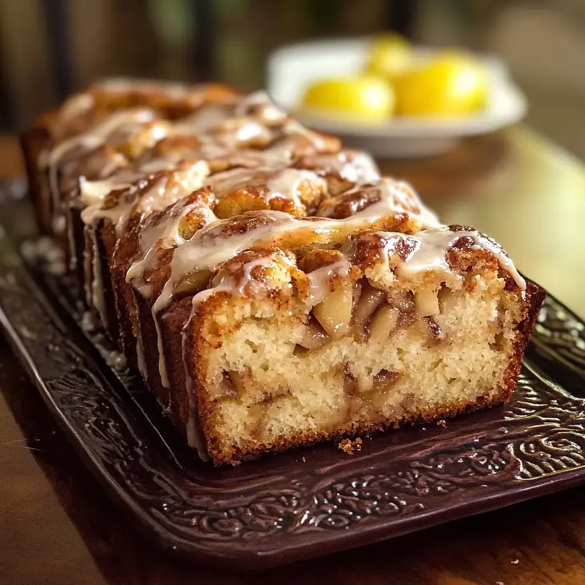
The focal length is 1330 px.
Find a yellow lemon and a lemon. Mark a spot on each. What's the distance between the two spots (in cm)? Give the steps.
Yellow lemon: pixel (443, 87), depth ≈ 97.0 cm
Lemon: pixel (351, 97), depth ≈ 96.1 cm
Difference in the image plane ≈ 6.8 cm
Depth difference = 97.0 − 96.1 = 0.9 cm
Total distance = √(difference in the image plane² + depth difference²) = √(6.8² + 0.9²) = 6.9 cm
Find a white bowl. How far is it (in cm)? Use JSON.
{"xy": [397, 127], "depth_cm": 94.3}
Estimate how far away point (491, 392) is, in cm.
67.5
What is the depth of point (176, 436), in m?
0.659
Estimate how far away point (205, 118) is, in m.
0.812
